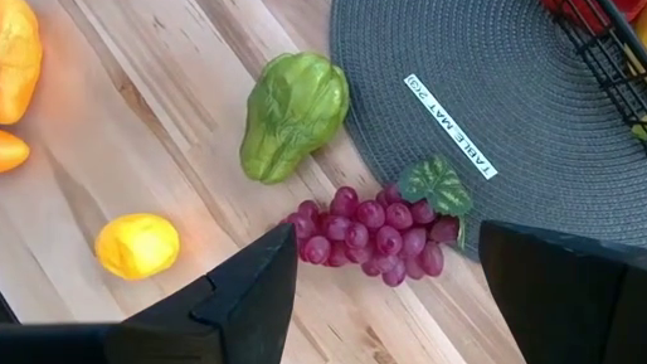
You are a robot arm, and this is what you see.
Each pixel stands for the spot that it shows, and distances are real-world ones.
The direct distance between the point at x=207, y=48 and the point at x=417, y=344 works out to 29.2 centimetres.
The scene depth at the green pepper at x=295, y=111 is 26.9 centimetres.
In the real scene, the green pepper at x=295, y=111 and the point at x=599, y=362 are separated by 22.9 centimetres, point to point.
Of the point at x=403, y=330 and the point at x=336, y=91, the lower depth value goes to the point at x=336, y=91.
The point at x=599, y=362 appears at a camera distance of 6.0 centimetres.
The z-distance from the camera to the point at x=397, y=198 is 27.7 centimetres.
